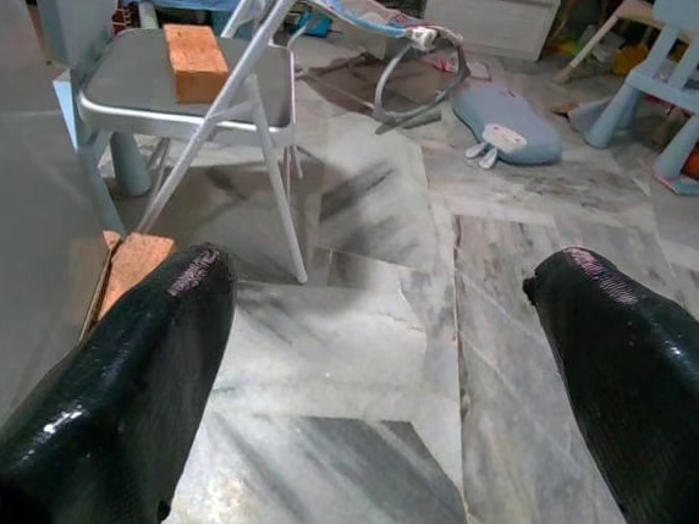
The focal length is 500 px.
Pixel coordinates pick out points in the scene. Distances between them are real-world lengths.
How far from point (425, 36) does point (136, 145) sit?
0.934 meters

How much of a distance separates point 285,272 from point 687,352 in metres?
1.102

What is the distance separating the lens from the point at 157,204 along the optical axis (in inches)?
36.13

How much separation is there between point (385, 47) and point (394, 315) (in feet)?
2.835

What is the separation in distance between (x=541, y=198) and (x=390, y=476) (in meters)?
0.991

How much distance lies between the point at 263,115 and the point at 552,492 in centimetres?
81.4

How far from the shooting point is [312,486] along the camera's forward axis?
831mm

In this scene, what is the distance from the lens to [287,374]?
3.173ft

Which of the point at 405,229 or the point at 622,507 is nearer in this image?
the point at 622,507

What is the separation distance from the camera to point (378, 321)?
1085 mm

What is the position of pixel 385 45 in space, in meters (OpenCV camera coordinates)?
(0.109, -0.656, 1.494)

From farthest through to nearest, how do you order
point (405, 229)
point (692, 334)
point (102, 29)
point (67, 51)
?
point (405, 229) > point (102, 29) > point (67, 51) > point (692, 334)

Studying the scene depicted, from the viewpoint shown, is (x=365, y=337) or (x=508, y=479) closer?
(x=508, y=479)

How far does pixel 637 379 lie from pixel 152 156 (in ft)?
4.653

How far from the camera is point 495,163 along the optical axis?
1608 millimetres

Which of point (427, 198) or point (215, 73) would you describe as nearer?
point (215, 73)

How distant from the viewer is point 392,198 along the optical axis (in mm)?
1403

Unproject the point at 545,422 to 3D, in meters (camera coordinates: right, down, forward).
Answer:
(0.377, 0.307, 0.970)

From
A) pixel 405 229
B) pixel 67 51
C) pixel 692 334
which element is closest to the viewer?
pixel 692 334

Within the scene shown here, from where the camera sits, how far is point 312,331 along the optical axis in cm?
104.4

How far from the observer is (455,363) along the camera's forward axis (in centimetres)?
103.5

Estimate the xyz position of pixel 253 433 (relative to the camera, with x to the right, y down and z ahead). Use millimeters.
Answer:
(-167, 298, 879)

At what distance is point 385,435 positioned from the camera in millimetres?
908
